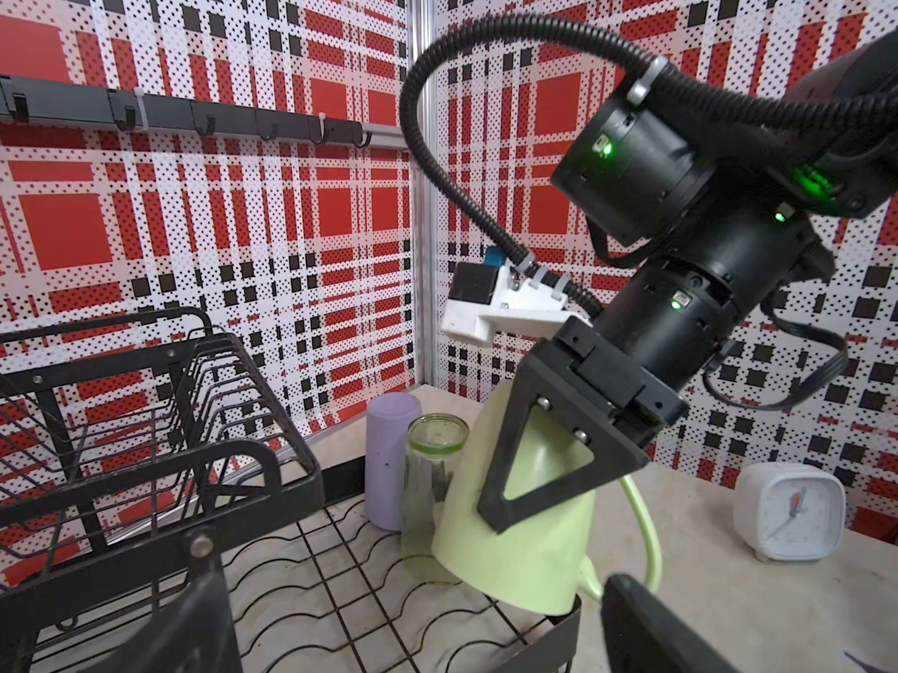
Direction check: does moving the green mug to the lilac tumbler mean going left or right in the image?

Left.

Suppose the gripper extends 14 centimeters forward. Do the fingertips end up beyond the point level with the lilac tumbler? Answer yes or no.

No.

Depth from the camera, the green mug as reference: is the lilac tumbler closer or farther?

Farther.

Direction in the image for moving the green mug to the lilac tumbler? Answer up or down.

Up.

